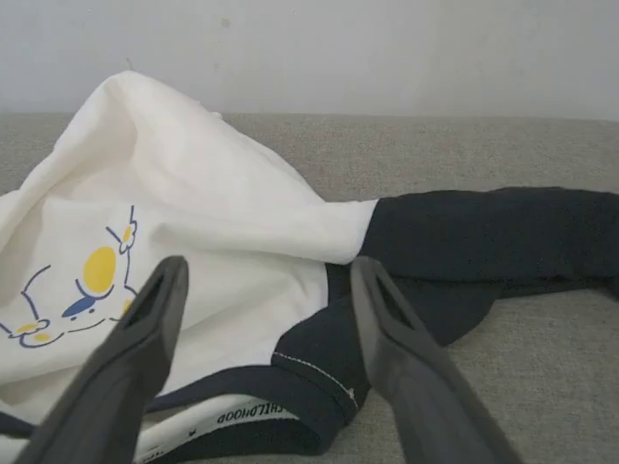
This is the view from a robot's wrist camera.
(1) I'd like the distance from the camera to the point at column 5, row 11.
Solution: about 45.1 cm
(2) I'd like the distance from the camera to the point at column 316, row 409.
Solution: about 16.6 cm
(3) I'd like the distance from the camera to the point at column 294, row 397.
Solution: about 16.6 cm
